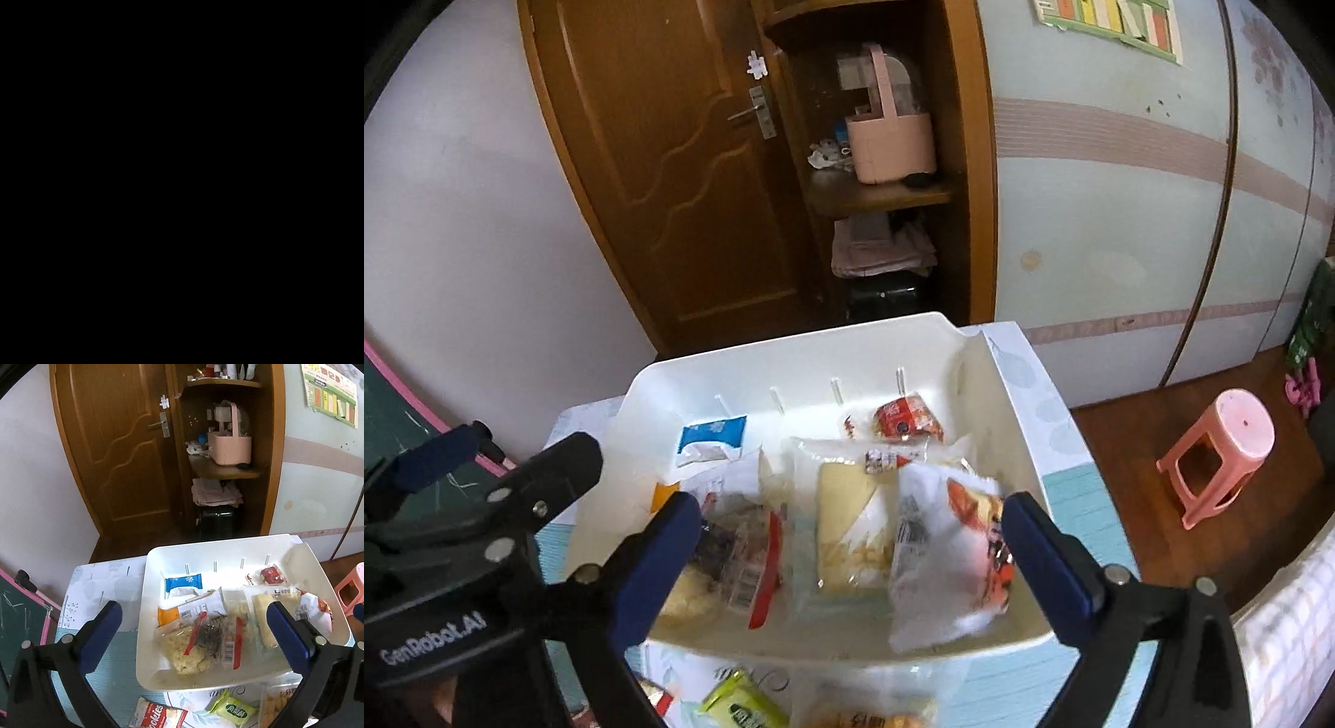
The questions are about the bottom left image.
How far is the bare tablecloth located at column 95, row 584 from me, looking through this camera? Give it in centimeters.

39

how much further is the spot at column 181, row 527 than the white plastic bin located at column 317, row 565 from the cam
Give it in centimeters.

131

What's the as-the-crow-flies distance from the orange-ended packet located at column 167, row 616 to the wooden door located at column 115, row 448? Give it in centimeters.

123

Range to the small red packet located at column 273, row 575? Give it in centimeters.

30

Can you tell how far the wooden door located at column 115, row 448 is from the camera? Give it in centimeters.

105

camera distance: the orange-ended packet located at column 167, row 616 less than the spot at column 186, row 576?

Yep.

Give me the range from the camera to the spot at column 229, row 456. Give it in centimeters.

70

